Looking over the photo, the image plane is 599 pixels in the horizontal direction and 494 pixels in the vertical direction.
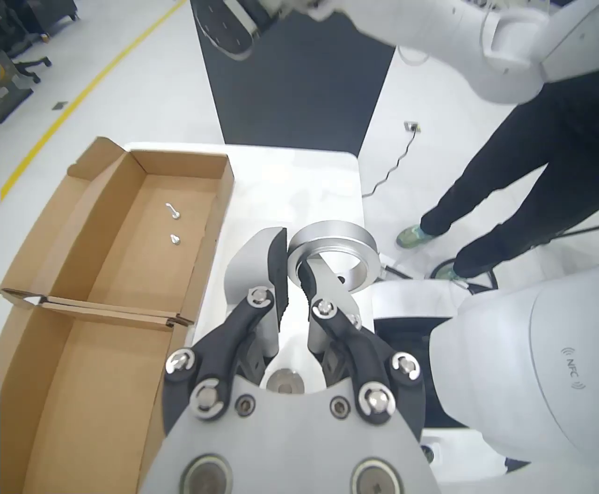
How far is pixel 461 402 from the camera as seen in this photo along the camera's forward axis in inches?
11.97

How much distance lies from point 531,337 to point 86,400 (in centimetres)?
58.9

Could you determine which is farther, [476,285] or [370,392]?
[476,285]

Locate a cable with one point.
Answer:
[397,164]

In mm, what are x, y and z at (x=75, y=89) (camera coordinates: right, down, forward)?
(-2006, -1491, 1859)

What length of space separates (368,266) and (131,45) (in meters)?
3.627

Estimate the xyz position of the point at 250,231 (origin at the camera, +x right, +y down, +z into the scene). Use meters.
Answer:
(-0.083, -0.037, 0.446)

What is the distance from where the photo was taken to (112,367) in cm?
32.7

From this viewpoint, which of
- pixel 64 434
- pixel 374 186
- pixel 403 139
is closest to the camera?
pixel 64 434

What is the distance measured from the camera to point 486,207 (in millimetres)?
1425

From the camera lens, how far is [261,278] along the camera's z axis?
9.2cm

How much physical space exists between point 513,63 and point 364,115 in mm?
820

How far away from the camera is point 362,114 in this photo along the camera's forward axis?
1008mm

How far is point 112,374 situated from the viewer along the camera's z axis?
32.3cm

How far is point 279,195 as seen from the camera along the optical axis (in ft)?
1.598

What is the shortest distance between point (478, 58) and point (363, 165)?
4.220 ft

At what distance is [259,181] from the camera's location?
50.1 centimetres

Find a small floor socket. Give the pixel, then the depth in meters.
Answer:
(411,125), 1.756 meters

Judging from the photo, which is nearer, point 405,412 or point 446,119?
point 405,412

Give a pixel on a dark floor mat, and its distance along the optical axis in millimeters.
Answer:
(299, 93), 945 millimeters
